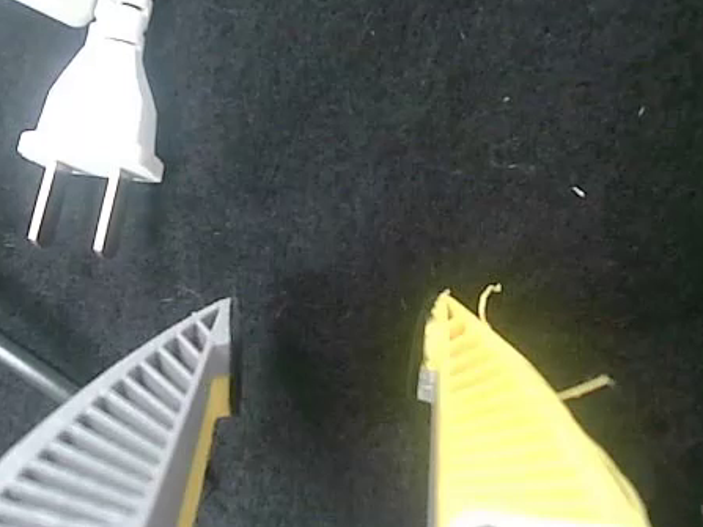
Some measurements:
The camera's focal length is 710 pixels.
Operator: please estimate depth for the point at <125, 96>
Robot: 12.4 cm
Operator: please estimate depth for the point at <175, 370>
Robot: 9.7 cm
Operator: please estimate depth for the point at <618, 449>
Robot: 12.7 cm
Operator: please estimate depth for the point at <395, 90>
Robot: 12.8 cm
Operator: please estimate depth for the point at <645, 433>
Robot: 12.7 cm
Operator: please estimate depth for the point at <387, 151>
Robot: 12.9 cm
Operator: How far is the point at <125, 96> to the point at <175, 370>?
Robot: 5.4 cm
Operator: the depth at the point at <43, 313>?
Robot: 13.8 cm
